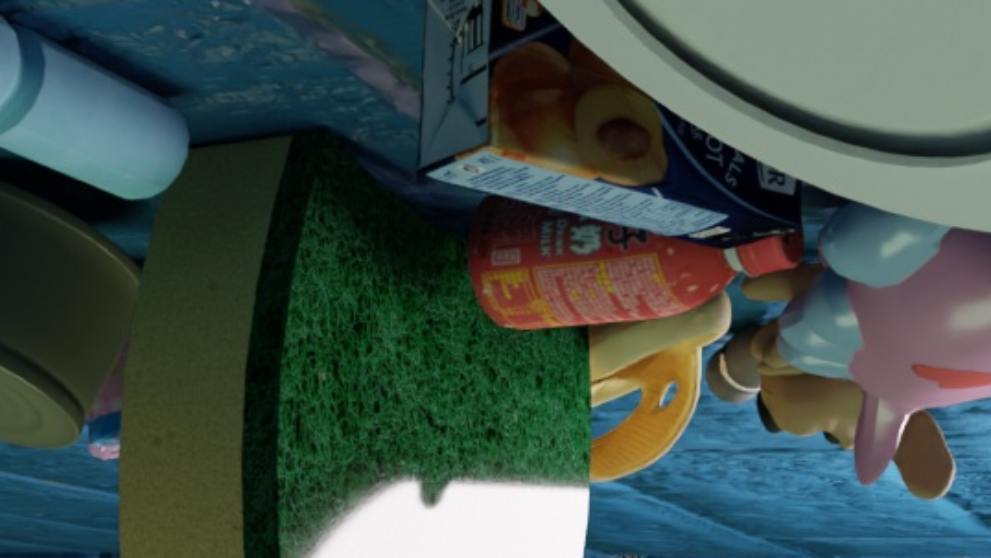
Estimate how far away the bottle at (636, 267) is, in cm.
70.4
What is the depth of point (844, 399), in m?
0.803
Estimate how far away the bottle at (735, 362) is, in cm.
100.5
